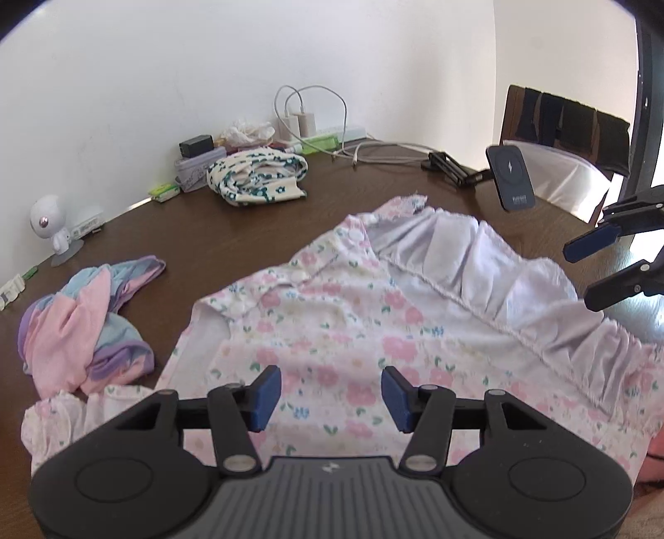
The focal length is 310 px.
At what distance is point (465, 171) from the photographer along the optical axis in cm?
43.3

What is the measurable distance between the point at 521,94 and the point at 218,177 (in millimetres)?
872

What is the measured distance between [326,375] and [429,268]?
13.6cm

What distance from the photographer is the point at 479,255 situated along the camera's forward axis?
261 mm

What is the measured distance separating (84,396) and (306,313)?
8.65 inches

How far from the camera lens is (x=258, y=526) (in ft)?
0.13

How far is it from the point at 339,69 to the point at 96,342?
75.5 cm

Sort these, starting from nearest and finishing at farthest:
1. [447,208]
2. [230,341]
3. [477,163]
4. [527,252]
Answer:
[230,341]
[527,252]
[447,208]
[477,163]

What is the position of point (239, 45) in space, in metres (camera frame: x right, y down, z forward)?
(-0.193, -0.536, 0.462)

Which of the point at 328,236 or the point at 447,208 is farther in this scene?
the point at 447,208

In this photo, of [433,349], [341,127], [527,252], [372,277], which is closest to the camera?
[433,349]

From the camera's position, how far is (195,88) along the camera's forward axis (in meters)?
0.48

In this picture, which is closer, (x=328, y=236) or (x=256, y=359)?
(x=256, y=359)

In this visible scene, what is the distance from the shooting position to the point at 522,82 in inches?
31.36

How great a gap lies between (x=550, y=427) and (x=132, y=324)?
33.3cm

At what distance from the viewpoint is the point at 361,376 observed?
200mm

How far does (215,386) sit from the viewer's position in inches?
8.03

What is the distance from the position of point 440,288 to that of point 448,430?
0.634ft

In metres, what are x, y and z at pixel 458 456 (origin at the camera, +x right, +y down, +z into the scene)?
(0.075, 0.092, 0.155)

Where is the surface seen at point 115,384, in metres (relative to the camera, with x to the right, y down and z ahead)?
(-0.176, 0.069, 0.200)

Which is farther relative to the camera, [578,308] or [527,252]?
[527,252]

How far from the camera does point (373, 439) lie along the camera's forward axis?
17.0 centimetres

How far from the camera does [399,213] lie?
32.6 centimetres
